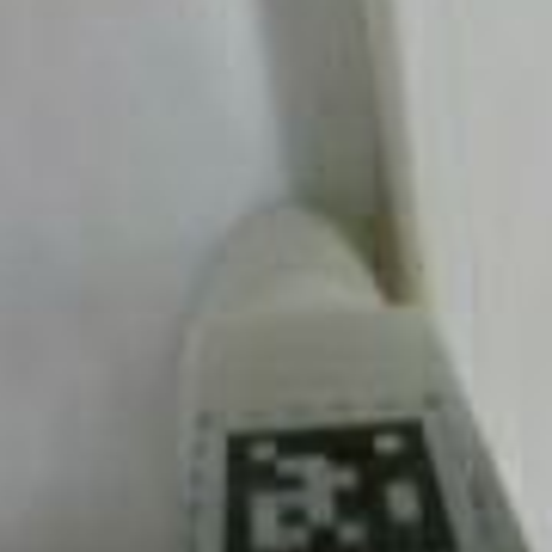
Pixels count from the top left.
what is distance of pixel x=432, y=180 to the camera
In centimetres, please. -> 12.8 centimetres
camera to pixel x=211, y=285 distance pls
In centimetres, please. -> 14.9 centimetres
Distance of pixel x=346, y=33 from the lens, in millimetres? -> 150 millimetres
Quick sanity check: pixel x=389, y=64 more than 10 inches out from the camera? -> No
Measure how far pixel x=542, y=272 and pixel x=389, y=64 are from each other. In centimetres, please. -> 2.6 centimetres
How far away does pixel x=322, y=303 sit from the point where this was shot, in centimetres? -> 13.2 centimetres
